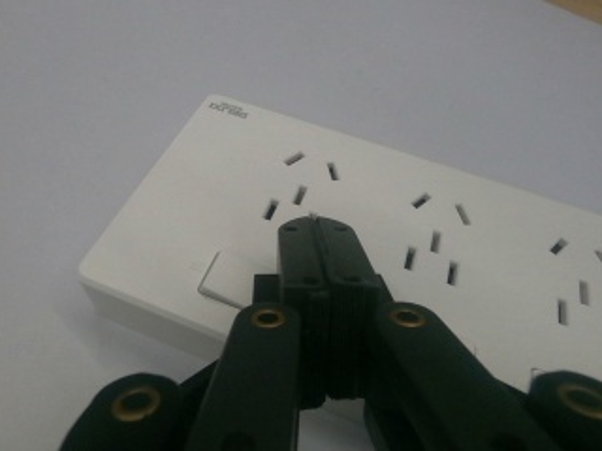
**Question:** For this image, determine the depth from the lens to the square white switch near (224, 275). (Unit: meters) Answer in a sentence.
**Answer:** The z-distance from the camera to the square white switch near (224, 275) is 0.11m.

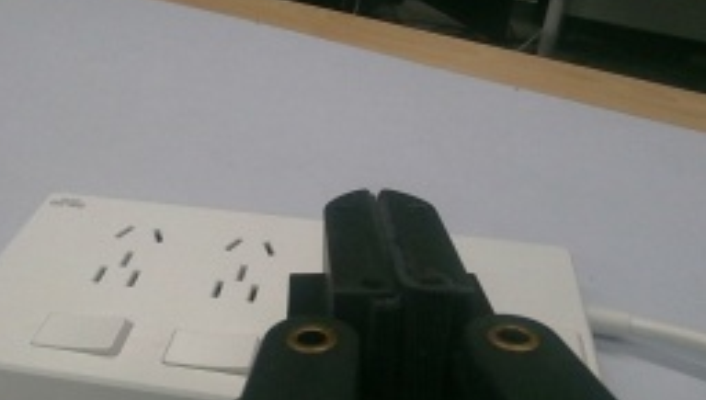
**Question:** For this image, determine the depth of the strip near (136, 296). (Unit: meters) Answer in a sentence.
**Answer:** The z-distance from the camera to the strip near (136, 296) is 0.20m.

